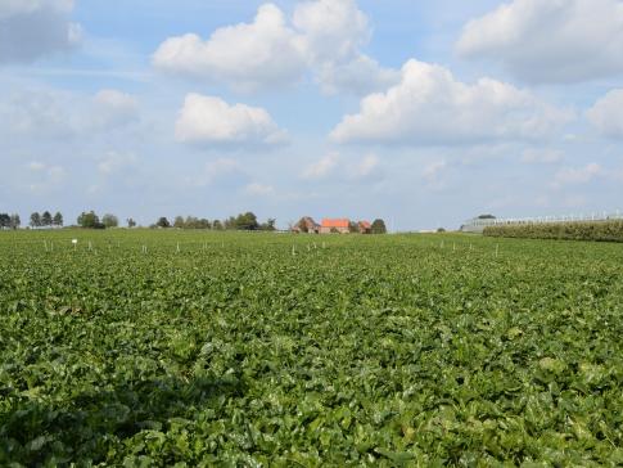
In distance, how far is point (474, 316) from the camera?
11.8 meters

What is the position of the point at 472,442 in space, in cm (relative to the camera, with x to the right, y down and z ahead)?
(167, 217, 614)

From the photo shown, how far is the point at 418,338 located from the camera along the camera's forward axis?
10.1 m

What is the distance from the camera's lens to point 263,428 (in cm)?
645

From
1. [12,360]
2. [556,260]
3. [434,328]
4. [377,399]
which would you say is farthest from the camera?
[556,260]

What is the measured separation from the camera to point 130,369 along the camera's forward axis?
8.26 meters

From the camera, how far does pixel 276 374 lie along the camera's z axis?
8171 millimetres

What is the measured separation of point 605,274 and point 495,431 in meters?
16.6

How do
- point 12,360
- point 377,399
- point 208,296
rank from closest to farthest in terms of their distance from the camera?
1. point 377,399
2. point 12,360
3. point 208,296

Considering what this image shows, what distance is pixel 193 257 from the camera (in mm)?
36317

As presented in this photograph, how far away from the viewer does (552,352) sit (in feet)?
29.0

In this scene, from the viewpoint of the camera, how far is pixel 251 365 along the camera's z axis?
8.54 m

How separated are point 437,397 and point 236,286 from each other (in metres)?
11.2

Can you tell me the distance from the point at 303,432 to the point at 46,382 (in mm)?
3605

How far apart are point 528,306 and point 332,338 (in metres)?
5.22

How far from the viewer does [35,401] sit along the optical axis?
22.6 feet

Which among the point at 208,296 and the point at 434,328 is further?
the point at 208,296

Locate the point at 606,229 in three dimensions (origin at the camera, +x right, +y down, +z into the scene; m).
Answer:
(32.80, -0.49, 64.86)

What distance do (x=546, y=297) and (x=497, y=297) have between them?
45.7 inches

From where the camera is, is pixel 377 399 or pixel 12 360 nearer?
pixel 377 399

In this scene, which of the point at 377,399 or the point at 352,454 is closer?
the point at 352,454

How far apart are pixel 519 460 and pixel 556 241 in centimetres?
6537

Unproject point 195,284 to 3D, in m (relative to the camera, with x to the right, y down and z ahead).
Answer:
(-3.45, 1.52, 18.14)
